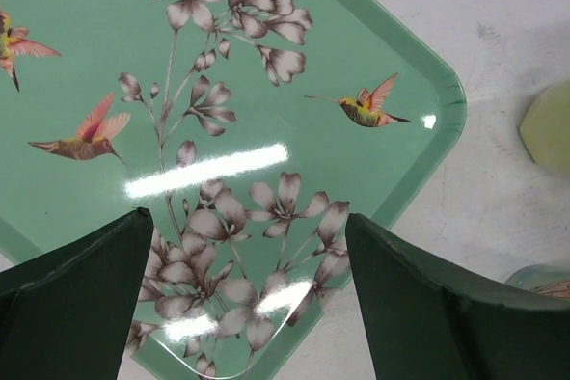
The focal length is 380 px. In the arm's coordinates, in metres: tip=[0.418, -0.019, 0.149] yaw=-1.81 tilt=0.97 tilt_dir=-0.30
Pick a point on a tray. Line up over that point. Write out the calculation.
Tray: at (208, 40)
Spot straight below the gripper: (239, 214)
Error right in the image: about -0.024 m
Error up in the image: about 0.130 m
Image right, in the arm's axes = (cos(yaw), sin(yaw)) = (cos(-1.81), sin(-1.81)) = (-0.237, -0.972)
Image up, in the arm's axes = (-sin(yaw), cos(yaw)) = (0.972, -0.237)
Move = error right * image right + error up * image up = -0.024 * (-0.237, -0.972) + 0.130 * (0.972, -0.237) = (0.132, -0.007) m
Target = tip + move = (0.418, -0.019) + (0.132, -0.007) = (0.550, -0.026) m
Length of the move = sqrt(0.132^2 + (-0.007)^2) = 0.132 m
Lined up already (within 0.02 m)? 0.132 >= 0.02, so no
